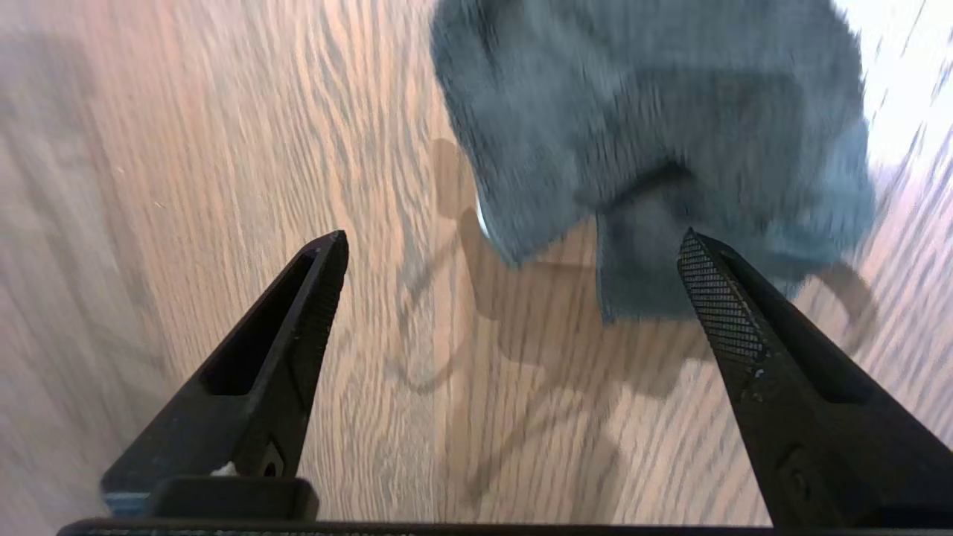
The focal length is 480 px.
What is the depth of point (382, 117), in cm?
21.4
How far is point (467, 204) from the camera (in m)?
0.216
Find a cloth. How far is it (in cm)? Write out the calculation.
Location: (655, 149)
Edges: (470, 160), (867, 160)
Size in pixels = 867 - 470 = 397 px
True size ≈ 12.6 cm
Depth = focal length × true size / size in pixels = 480 × 12.6 / 397 = 15.2 cm
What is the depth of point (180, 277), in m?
0.319
